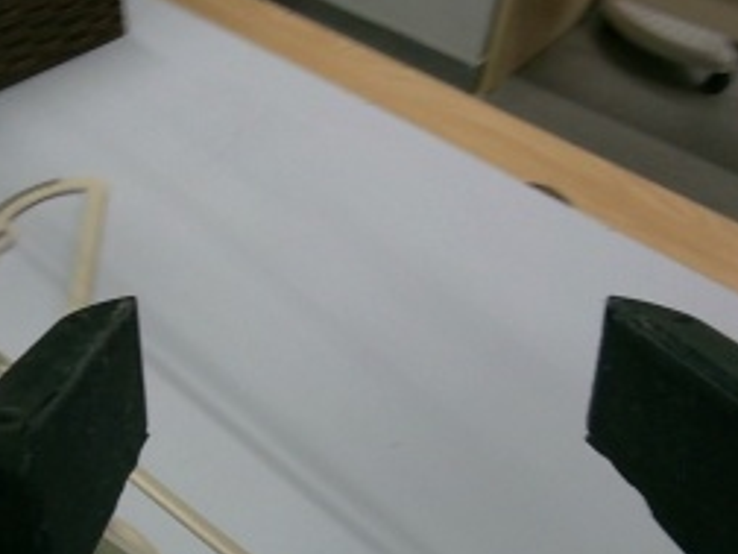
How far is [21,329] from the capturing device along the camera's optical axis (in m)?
0.33

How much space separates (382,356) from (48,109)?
317 millimetres

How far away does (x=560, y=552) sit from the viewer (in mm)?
282

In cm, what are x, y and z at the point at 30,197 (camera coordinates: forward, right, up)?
(38.8, -21.5, 5.1)

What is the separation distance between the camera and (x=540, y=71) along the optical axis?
1.73 m

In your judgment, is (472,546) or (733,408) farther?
(472,546)

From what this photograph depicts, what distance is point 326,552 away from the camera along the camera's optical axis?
0.881 feet

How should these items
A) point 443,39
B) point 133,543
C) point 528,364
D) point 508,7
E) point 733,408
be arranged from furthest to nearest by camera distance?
point 443,39 > point 508,7 > point 528,364 > point 133,543 > point 733,408

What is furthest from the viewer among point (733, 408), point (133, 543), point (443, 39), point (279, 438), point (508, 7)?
point (443, 39)

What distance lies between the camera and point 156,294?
0.35 metres

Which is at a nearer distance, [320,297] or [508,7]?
[320,297]

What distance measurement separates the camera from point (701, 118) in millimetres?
1650

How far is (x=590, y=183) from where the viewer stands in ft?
1.61

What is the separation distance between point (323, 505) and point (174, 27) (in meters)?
0.45

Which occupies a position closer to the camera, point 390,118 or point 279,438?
point 279,438

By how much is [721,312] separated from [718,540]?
35.4 cm

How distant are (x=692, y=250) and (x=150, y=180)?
0.37 meters

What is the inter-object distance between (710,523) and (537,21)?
5.758 feet

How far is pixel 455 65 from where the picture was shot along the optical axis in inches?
63.50

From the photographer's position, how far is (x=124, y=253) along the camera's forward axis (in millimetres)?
369

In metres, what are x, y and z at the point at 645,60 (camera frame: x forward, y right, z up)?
(1.824, 0.750, 0.591)

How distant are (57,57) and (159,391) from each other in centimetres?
32.4

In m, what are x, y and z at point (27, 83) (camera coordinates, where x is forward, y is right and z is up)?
(0.474, -0.265, 0.150)
